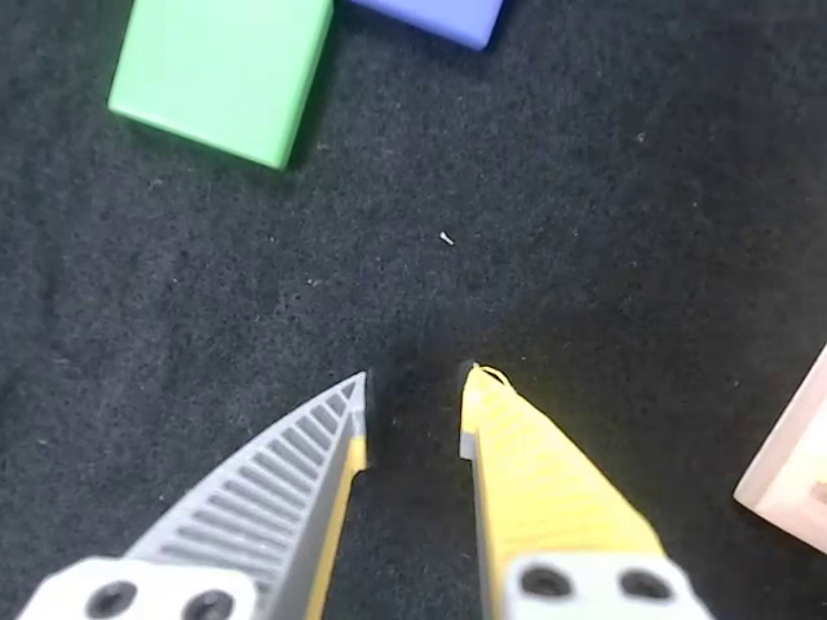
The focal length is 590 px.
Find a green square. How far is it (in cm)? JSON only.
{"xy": [221, 70], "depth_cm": 11.8}
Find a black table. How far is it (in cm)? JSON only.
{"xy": [620, 194], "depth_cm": 13.4}
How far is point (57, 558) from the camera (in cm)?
13.5
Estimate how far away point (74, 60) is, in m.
0.124
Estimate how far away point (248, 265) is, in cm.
13.0
